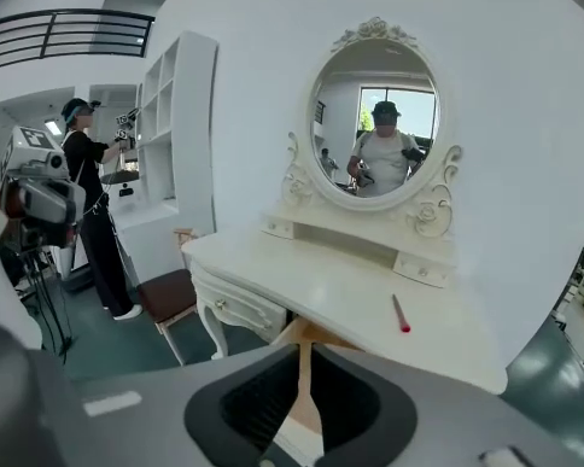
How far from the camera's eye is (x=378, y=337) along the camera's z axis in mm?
300

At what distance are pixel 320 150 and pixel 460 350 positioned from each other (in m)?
0.806

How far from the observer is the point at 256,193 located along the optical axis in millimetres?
996

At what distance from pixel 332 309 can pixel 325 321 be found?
0.119 feet

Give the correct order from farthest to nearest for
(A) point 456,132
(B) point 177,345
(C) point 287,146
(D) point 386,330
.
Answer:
1. (B) point 177,345
2. (C) point 287,146
3. (A) point 456,132
4. (D) point 386,330

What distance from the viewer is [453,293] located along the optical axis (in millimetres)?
419

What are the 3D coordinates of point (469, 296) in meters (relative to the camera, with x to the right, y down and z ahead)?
(0.561, 0.181, 0.401)

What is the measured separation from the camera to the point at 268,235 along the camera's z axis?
2.554 ft

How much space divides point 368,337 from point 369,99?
2.577 ft

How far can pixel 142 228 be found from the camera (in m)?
0.931

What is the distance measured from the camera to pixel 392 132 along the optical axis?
573mm

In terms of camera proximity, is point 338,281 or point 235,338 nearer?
point 338,281

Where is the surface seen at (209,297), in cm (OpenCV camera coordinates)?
(-27.4, 20.2, 55.2)

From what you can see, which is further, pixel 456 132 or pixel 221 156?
pixel 221 156

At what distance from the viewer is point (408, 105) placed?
1.676ft

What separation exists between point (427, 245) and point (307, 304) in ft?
1.514

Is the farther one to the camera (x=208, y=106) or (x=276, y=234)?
(x=208, y=106)

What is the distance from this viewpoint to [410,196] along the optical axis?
1.775 feet

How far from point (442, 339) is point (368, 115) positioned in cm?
75.6

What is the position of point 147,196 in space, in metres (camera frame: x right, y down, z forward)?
(-1.309, -0.372, 1.463)

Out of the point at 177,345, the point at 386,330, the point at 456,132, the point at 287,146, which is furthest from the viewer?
the point at 177,345

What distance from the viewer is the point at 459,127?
0.404m

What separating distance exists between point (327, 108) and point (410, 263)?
67.8cm
